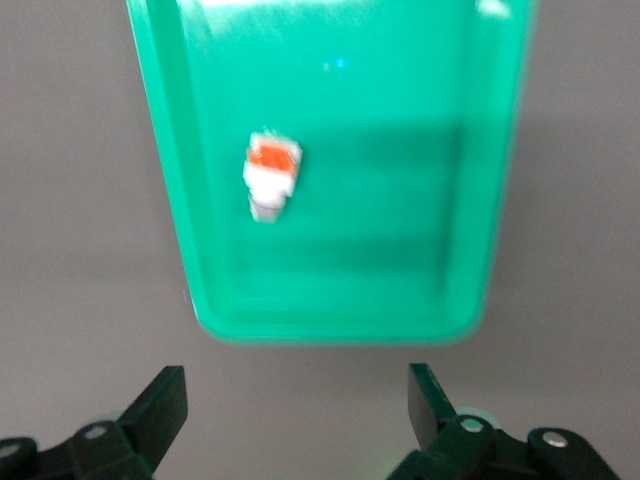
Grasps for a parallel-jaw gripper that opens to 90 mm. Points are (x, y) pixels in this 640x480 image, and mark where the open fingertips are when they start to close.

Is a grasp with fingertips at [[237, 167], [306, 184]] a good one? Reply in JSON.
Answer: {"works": true}

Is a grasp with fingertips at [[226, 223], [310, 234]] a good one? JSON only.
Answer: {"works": false, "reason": "misses"}

